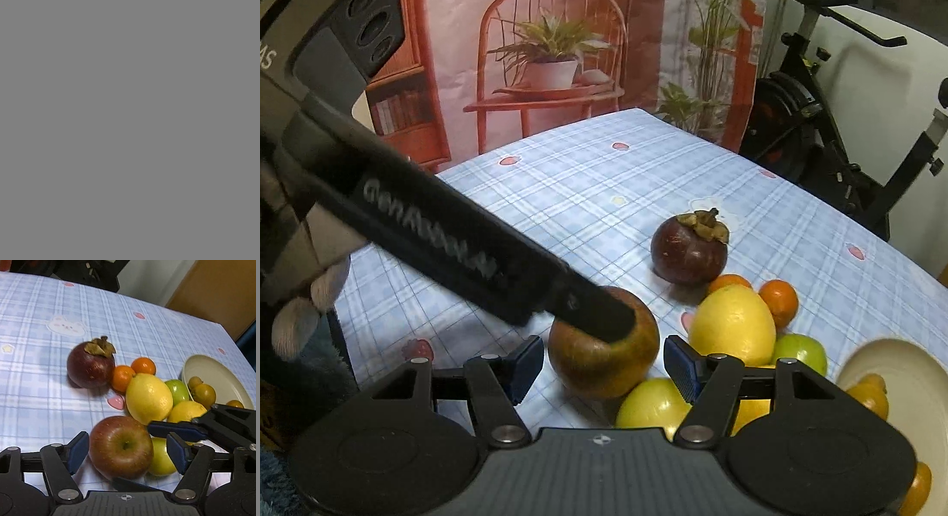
How far is the mangosteen at pixel column 91, row 366 to the surface at column 66, row 293? (Unit: meters) Roughly is fine. Leave out the unit.

0.25

Which is at less depth: the surface at column 195, row 468 or the red apple at pixel column 121, row 447?

surface at column 195, row 468

Tell me the distance from the camera to the plate at pixel column 223, row 379. (Unit: meters) Roughly is fine. Leave out the unit.

0.39

How far does the plate at pixel column 223, row 379 sit from the surface at column 243, row 287? (Unit: meters) Roughly is fine. Leave out the unit.

0.44

